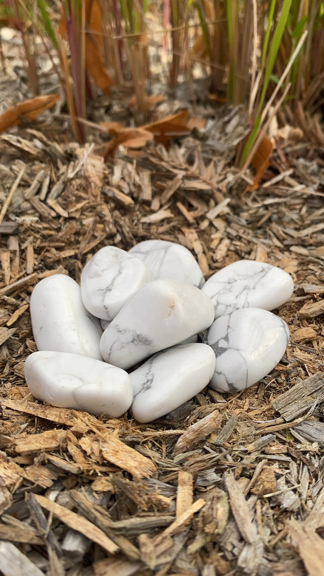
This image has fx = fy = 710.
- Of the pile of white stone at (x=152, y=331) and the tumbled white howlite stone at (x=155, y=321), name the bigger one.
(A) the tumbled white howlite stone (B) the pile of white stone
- B
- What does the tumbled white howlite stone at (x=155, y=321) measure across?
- 2.0 cm
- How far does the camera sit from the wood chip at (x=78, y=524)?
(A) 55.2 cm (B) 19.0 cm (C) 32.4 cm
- B
